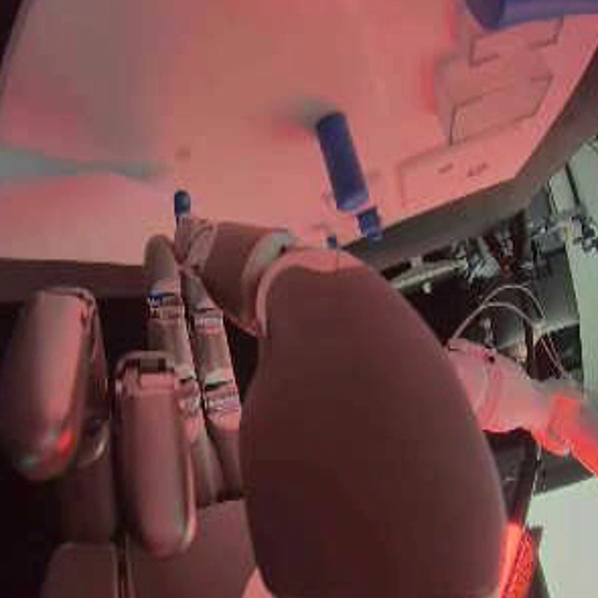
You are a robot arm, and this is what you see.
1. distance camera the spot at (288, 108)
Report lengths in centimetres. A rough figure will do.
12
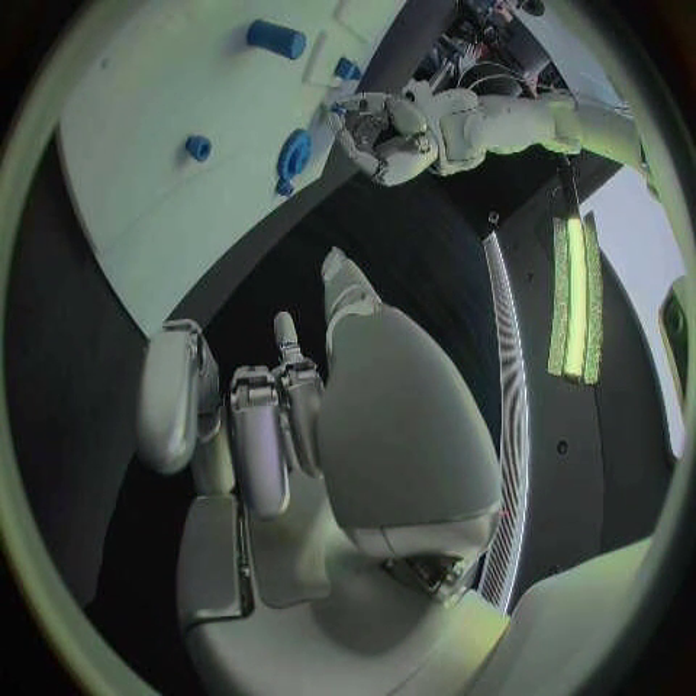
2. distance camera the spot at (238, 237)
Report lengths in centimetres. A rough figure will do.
23
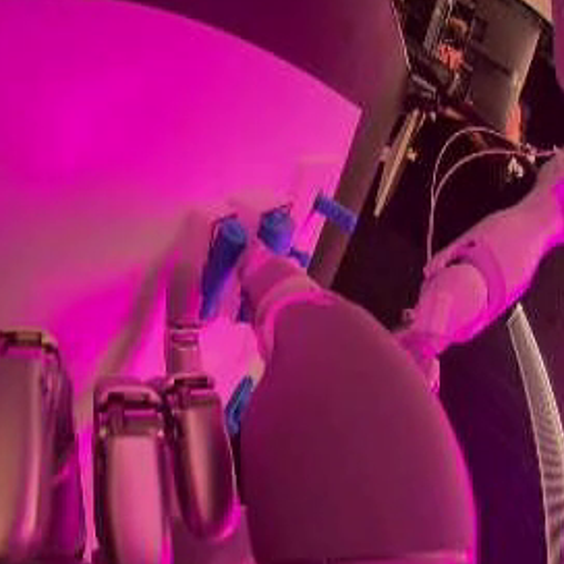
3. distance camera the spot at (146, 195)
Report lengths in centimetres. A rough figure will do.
10
